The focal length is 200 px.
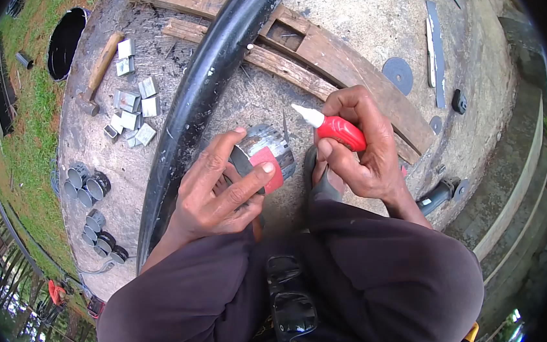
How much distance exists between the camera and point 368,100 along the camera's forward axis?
0.15 metres

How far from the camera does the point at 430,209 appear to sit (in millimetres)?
482

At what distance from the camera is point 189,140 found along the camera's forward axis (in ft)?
0.93

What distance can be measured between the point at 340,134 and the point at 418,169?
0.49 m

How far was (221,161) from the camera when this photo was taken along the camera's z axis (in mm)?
193

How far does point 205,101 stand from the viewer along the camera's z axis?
258 millimetres

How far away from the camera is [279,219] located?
1.696 feet

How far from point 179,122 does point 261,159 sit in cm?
15.5

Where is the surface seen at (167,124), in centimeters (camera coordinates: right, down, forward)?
(-16.3, -7.3, 27.2)

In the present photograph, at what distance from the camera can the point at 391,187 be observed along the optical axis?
0.605 ft

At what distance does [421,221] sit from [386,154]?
0.552ft

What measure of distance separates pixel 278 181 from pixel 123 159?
42.3cm

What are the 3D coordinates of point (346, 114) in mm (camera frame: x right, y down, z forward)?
(72, -56, 183)

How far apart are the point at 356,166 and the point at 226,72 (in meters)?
0.21

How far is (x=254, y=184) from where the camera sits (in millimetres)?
183

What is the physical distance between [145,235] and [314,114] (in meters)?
0.44

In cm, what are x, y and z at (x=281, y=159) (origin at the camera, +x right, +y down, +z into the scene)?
(0.9, -1.2, 21.1)

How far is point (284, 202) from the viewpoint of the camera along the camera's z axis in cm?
49.6
